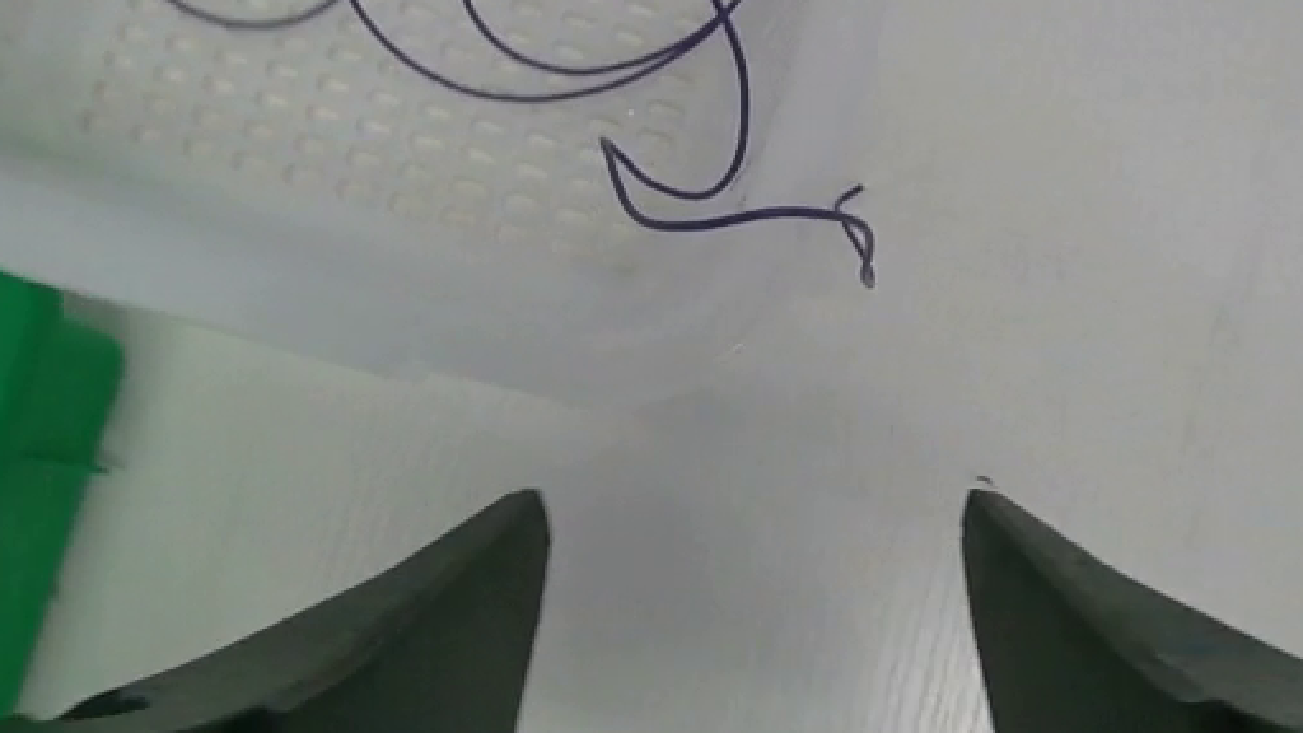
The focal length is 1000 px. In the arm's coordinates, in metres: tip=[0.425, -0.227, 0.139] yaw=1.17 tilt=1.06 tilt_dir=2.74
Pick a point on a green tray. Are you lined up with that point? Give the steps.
Green tray: pixel (29, 377)
Where the gripper would land, going straight down: (758, 541)
Gap right in the image ≈ -0.169 m
Gap up in the image ≈ 0.036 m
Image right, in the arm's axes = (cos(yaw), sin(yaw)) = (cos(1.17), sin(1.17)) = (0.390, 0.921)
Image up, in the arm's axes = (-sin(yaw), cos(yaw)) = (-0.921, 0.390)
Move = gap right * image right + gap up * image up = -0.169 * (0.390, 0.921) + 0.036 * (-0.921, 0.390) = (-0.099, -0.142) m
New position = tip + move = (0.425, -0.227) + (-0.099, -0.142) = (0.326, -0.369) m
Length of the move = sqrt((-0.099)^2 + (-0.142)^2) = 0.173 m
Lined up (within 0.02 m)? 0.173 >= 0.02, so no
